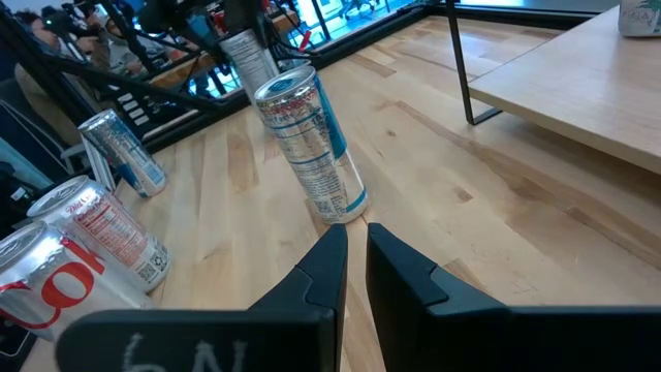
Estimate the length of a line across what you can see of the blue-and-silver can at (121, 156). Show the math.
Real size ~ 5.0 cm
Edges: (112, 164), (139, 142)
Size in the image = sqrt((139 - 112)**2 + (164 - 142)**2) = 35 px
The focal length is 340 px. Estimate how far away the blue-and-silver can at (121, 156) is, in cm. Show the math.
Depth = focal length * real size / size in the image = 340 * 5.0 / 35 = 48.6 cm
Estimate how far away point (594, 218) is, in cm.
21.6
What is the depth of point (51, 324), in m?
0.214
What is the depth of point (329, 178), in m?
0.279
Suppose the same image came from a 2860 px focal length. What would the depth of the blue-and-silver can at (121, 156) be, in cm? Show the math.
Depth = focal length * real size / size in the image = 2860 * 5.0 / 35 = 408.6 cm
